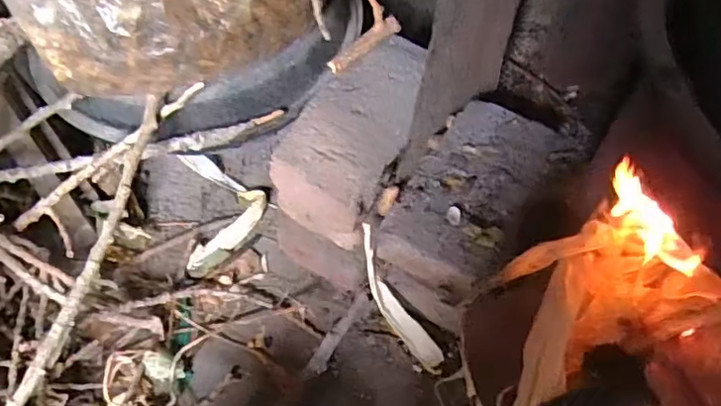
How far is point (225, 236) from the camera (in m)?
0.754
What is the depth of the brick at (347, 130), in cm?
64.3
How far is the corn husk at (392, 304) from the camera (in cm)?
65.1
